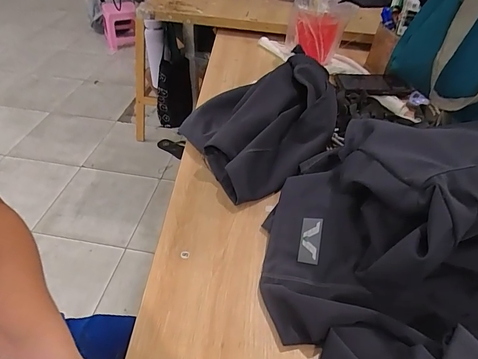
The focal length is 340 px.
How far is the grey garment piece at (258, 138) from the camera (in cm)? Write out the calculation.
Opposite edges: (209, 167), (328, 75)
Real span: about 26.3 cm
Apparent span = sqrt((328 - 209)^2 + (167 - 75)^2) = 150 px
Depth = focal length * real span / apparent span = 340 * 26.3 / 150 = 59.6 cm
